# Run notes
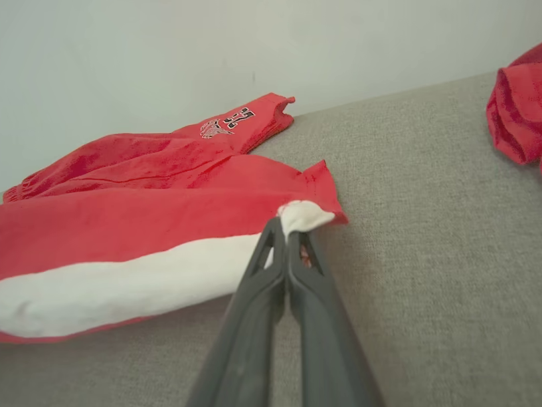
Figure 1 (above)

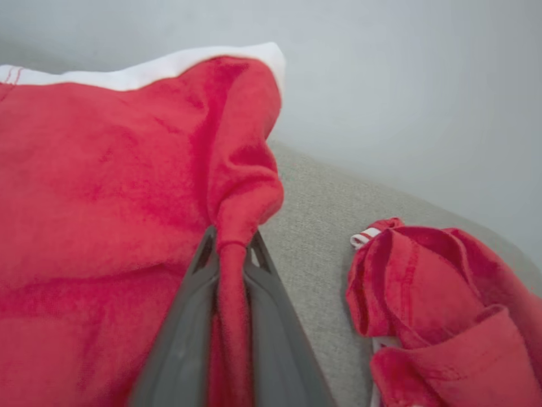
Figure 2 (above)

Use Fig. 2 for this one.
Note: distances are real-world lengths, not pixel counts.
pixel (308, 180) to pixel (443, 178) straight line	0.285 m
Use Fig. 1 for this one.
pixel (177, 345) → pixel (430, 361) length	0.117 m
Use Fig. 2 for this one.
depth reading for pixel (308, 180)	0.260 m
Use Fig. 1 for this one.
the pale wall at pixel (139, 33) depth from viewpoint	0.466 m
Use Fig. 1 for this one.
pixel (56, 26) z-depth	0.488 m
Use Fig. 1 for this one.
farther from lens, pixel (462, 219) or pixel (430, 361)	Pixel (462, 219)
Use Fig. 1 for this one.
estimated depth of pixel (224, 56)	0.462 m
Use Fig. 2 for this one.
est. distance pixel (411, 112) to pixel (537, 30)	0.136 m
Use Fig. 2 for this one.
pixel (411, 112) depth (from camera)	0.373 m
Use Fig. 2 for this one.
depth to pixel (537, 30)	0.293 m
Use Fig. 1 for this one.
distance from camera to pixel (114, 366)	0.174 m
